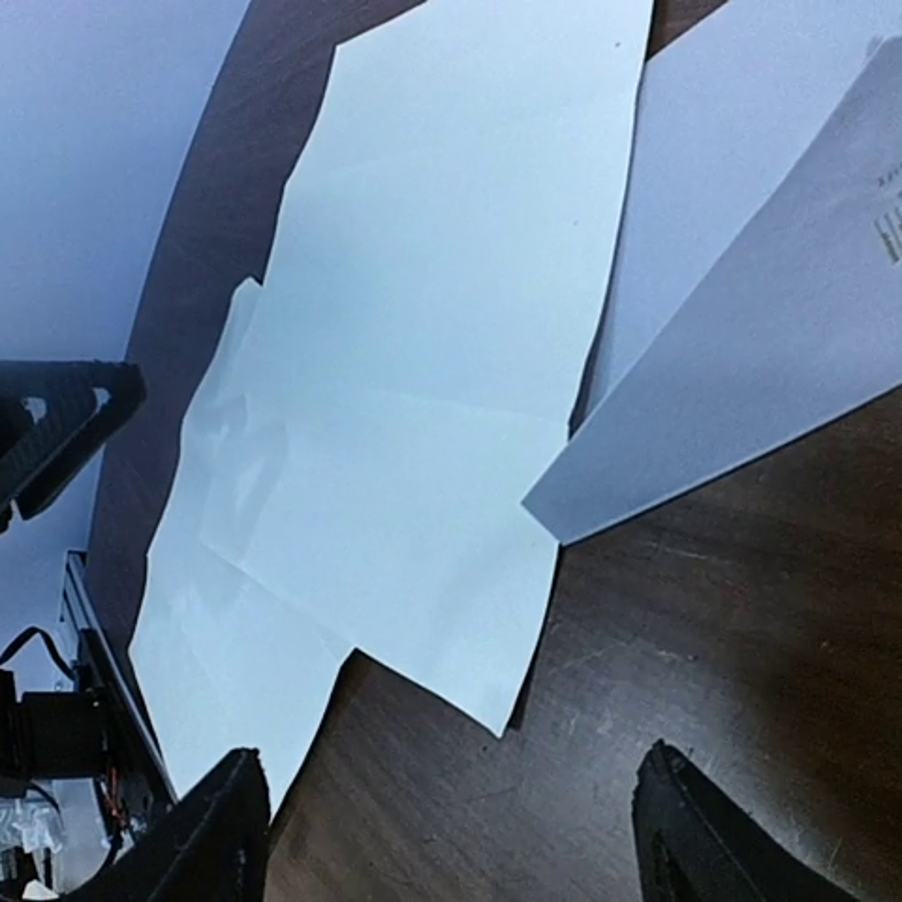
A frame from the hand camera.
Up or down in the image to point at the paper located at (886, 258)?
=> Up.
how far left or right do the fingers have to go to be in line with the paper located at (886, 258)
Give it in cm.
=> Right by 7.0 centimeters.
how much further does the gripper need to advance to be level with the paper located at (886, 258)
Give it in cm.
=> About 2.6 centimeters.
